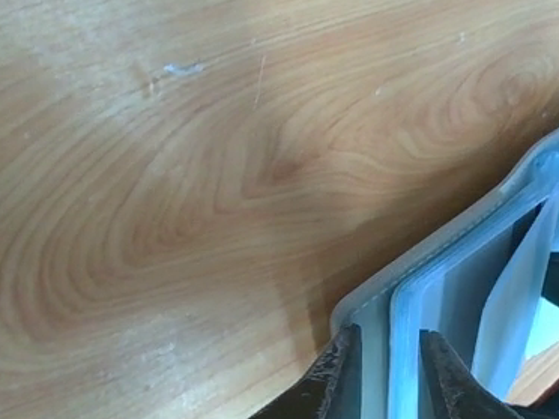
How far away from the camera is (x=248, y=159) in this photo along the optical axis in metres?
0.135

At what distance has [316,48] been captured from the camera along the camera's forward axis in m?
0.134

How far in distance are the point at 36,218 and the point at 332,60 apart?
6.4 cm

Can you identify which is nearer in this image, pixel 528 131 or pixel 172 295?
pixel 172 295

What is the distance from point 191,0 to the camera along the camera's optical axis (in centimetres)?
11.5

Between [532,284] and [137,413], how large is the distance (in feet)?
0.396

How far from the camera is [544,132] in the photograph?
0.198 metres

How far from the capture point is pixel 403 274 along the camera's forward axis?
0.162 metres

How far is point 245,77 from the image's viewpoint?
127 mm

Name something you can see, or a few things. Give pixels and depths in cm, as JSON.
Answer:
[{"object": "card", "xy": [510, 311], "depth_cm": 19.1}]

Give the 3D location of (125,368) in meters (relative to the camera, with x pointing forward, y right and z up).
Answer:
(0.137, -0.031, -0.033)

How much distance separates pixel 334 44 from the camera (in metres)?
0.136

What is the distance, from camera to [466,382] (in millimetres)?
101

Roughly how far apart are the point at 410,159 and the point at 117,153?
0.076 meters

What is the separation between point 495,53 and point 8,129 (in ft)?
0.387

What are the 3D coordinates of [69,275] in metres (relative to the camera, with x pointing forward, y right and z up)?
(0.122, -0.036, -0.012)

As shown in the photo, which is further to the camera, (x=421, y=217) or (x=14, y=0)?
(x=421, y=217)

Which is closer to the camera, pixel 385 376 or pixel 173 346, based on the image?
pixel 173 346
